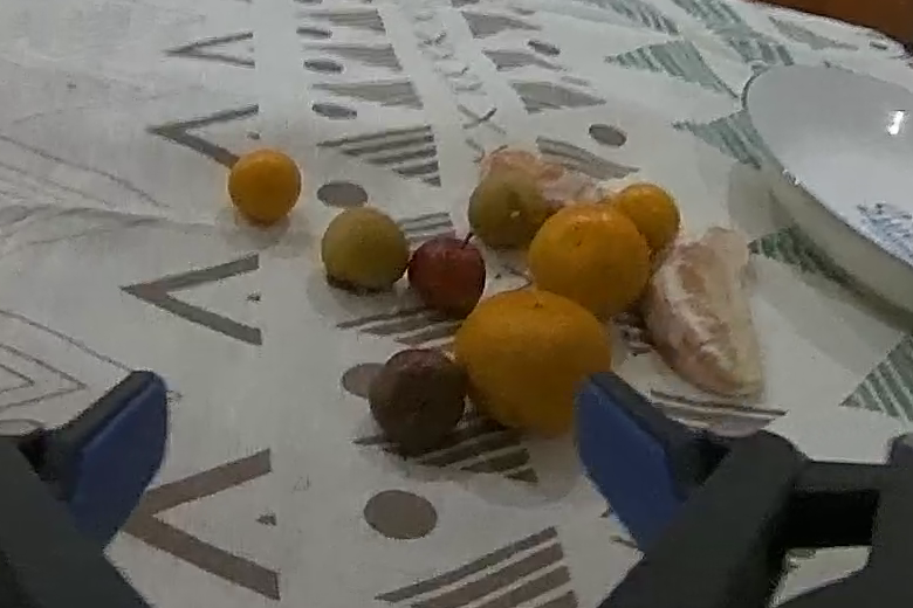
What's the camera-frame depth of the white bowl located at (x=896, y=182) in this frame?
Roughly 39.9 cm.
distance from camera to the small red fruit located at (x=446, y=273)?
Close to 27.2 cm.
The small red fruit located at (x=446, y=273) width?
Looks like 2.5 cm.
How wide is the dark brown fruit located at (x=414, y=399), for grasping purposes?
I'd estimate 2.6 cm.
